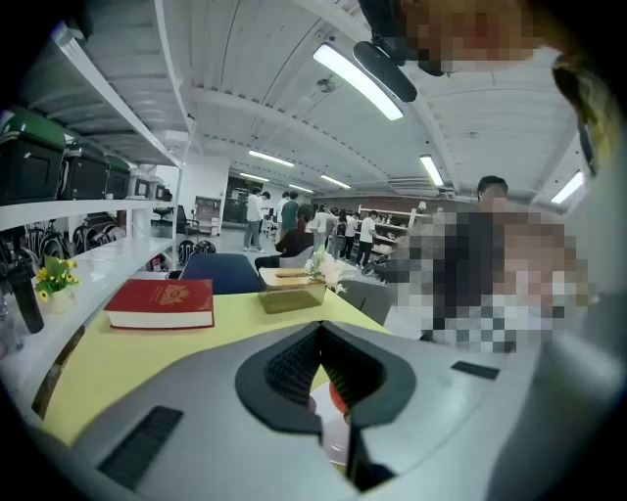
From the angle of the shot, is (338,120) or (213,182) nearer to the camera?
(338,120)

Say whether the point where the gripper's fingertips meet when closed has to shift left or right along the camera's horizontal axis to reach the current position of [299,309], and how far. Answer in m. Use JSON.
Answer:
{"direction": "left", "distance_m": 0.058}

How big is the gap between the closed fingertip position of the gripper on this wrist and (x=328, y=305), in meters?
0.443

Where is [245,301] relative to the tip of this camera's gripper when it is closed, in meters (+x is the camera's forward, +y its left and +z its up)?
(0.324, 0.229, -0.115)

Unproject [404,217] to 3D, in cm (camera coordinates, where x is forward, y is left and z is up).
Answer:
(405.7, -271.9, 96.3)

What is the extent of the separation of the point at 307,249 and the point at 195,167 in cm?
512.1

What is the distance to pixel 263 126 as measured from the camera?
2538mm

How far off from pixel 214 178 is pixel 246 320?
18.460ft

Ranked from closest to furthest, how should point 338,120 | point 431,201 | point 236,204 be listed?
point 338,120, point 431,201, point 236,204

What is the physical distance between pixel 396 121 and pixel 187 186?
576.5 centimetres

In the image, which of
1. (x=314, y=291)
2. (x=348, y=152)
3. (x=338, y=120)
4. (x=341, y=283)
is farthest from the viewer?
(x=348, y=152)

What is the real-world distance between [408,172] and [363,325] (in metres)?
4.298

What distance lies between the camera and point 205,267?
57.2 centimetres

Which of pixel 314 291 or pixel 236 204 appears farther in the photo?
pixel 236 204

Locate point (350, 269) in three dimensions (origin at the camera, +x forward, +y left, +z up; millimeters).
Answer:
(2388, -587, -336)

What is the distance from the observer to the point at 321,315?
0.454 m

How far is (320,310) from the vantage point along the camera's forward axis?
481mm

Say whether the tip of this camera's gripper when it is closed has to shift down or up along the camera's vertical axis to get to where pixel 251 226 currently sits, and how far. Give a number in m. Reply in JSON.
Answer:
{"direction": "up", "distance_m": 0.632}

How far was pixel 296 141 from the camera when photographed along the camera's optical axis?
3.038 metres

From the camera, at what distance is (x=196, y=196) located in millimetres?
3993

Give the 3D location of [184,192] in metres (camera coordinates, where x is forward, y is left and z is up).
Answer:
(3.718, 4.219, 1.858)

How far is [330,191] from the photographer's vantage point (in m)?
5.744

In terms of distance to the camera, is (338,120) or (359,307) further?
(338,120)

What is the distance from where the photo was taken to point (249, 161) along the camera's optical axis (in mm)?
4648

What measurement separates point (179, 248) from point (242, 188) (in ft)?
13.790

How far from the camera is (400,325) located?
1.736 metres

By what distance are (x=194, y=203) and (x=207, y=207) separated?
46.4 centimetres
